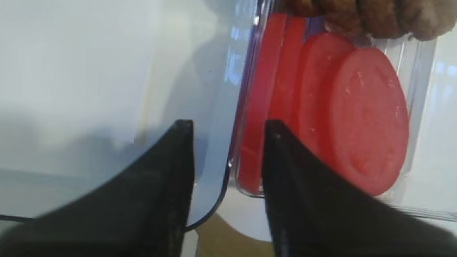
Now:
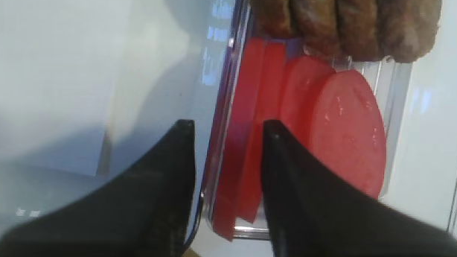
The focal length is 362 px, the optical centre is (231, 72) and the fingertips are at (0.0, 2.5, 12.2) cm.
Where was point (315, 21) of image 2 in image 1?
out of view
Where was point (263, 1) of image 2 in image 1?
out of view
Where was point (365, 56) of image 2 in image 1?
[385, 31]
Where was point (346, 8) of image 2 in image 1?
out of view
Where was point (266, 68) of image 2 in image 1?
[288, 39]
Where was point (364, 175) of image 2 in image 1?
[386, 149]
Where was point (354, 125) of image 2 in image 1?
[376, 100]
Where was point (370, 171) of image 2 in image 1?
[392, 146]
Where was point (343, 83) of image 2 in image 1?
[364, 59]
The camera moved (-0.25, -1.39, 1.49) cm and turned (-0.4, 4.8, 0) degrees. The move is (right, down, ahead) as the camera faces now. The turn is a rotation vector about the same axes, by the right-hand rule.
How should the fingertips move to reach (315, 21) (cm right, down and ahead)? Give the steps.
Match in image 1: out of view, so can't triangulate
Estimated depth ≈ 15.3 cm
Right of the camera = (x - centre x) · depth / focal length = (315 - 231) · 15.3 / 362 = 3.6 cm
Down from the camera = (y - centre y) · depth / focal length = (21 - 72) · 15.3 / 362 = -2.2 cm
Offset = (right, down, depth) - fingertips = (3.6, -2.2, 15.3) - (0.0, 2.5, 12.2) = (3.6, -4.7, 3.1) cm
Between the fingers? no
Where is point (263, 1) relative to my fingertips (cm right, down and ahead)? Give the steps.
Match in image 1: out of view, so can't triangulate
Estimated depth ≈ 14.3 cm
Right of the camera = (x - centre x) · depth / focal length = (263 - 231) · 14.3 / 362 = 1.3 cm
Down from the camera = (y - centre y) · depth / focal length = (1 - 72) · 14.3 / 362 = -2.8 cm
Offset = (right, down, depth) - fingertips = (1.3, -2.8, 14.3) - (0.0, 2.5, 12.2) = (1.3, -5.3, 2.1) cm
Between the fingers? no
